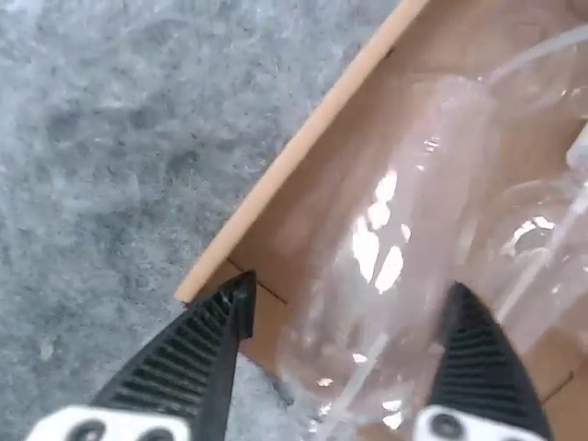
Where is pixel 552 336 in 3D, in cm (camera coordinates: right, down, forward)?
(10.1, 4.6, 16.7)

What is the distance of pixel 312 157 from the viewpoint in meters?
0.154

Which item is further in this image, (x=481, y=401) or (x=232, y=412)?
(x=232, y=412)

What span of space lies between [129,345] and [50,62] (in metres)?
0.111

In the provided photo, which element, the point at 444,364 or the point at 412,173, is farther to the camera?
the point at 412,173

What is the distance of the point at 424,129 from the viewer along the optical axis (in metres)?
0.150

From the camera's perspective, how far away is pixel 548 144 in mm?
157

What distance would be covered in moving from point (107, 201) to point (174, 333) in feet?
0.262

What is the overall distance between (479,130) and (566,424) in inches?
5.01

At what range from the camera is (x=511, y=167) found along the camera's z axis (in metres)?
0.158

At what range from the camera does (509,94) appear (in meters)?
0.152

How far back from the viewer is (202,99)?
15.3 centimetres

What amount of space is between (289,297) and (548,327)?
0.103 m

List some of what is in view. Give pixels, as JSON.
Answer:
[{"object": "brown cardboard box", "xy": [303, 156]}, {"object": "clear plastic bottle", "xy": [396, 249]}]

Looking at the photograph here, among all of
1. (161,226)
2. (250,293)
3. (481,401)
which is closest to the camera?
(481,401)

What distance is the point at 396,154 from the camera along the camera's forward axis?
0.152 meters

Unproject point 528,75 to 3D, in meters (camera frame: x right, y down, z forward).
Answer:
(0.082, -0.053, 0.151)

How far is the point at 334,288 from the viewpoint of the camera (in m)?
0.156
